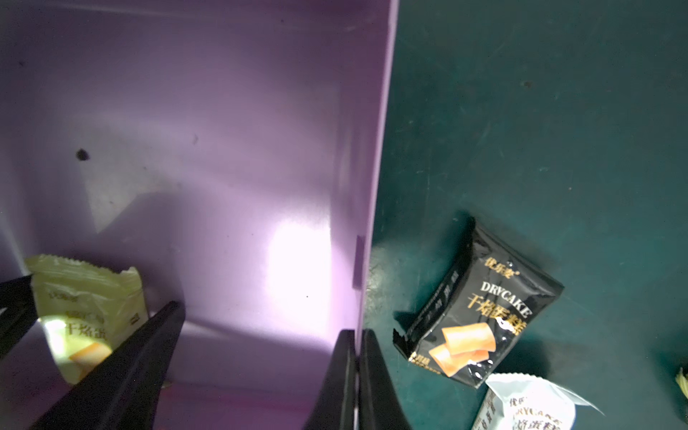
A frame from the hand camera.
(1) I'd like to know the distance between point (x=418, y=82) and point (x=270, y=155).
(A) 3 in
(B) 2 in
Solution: (A)
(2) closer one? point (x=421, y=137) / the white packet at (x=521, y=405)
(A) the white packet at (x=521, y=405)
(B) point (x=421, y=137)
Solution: (B)
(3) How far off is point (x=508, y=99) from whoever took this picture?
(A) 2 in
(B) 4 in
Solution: (B)
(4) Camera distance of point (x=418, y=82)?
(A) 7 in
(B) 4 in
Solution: (B)
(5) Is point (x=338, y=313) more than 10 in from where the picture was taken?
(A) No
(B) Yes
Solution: (A)
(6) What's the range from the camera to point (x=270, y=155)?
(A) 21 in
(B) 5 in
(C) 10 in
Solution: (B)
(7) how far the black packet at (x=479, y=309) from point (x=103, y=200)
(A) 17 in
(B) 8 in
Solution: (B)
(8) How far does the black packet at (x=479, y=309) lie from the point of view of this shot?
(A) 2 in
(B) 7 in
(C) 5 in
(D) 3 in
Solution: (C)
